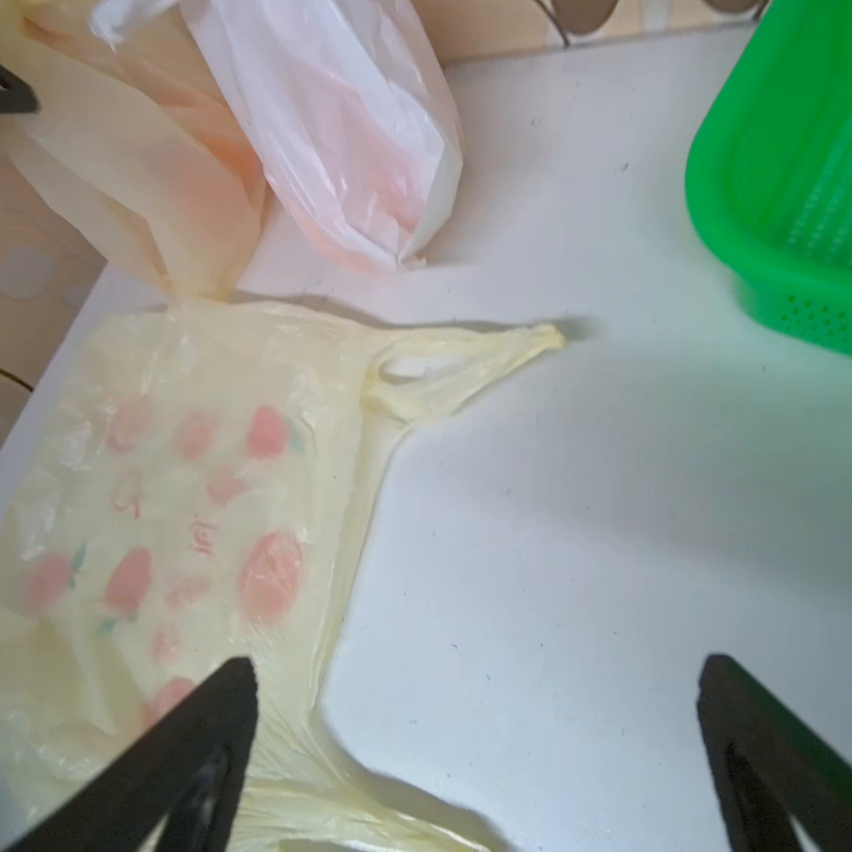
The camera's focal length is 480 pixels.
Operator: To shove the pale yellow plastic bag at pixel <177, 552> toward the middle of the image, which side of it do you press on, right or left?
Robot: left
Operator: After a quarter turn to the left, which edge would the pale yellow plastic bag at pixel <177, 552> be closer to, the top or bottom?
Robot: bottom
